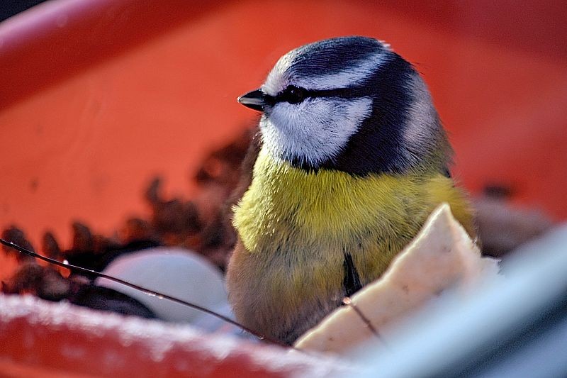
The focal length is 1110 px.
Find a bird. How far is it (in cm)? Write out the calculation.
Position in the image: (334, 182)
Endpoints: (271, 337), (390, 46)
Span in pixels = √((390 − 271)² + (337 − 46)²) = 314 px
True span ≈ 6.1 cm
Depth = focal length × true span ÷ span in pixels = 1110 × 6.1 ÷ 314 = 21.6 cm
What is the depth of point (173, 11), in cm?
28.8
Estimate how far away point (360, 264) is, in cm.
20.9
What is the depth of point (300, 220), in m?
0.214
